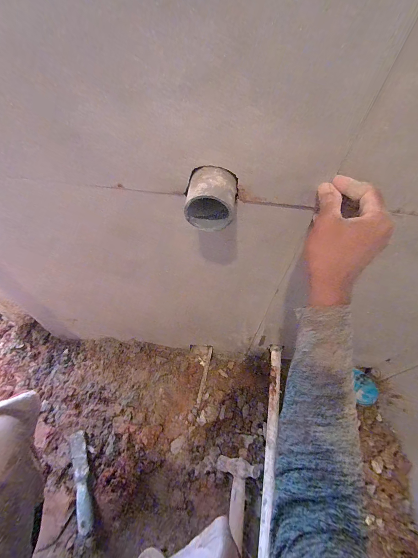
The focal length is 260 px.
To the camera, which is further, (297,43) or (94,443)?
(94,443)

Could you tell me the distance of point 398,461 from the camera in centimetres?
65.2

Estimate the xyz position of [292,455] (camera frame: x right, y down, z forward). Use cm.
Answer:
(9.1, 19.3, 28.6)

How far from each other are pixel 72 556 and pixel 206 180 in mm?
778

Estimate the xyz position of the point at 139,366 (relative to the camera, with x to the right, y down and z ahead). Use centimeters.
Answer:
(-20.2, 25.2, 75.6)

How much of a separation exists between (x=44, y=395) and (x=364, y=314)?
0.950 meters

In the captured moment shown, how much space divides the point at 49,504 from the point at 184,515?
29.8 cm

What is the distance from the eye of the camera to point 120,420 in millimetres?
653

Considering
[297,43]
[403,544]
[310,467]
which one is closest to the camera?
[297,43]

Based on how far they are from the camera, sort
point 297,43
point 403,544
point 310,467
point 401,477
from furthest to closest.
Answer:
point 401,477 > point 403,544 > point 310,467 > point 297,43

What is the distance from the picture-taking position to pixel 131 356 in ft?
2.580

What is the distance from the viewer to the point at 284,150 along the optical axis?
0.291 m

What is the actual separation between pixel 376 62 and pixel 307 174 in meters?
0.106

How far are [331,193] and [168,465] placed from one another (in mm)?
689

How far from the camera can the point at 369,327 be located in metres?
0.809

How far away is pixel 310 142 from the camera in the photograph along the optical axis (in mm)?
284

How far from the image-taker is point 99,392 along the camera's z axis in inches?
27.03

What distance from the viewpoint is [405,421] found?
0.706 meters

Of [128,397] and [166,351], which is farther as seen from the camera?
[166,351]

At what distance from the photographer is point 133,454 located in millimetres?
625

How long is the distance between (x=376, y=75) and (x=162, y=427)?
755mm

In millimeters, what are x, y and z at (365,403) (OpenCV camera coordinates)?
(449, 358, 753)

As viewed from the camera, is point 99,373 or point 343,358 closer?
point 343,358
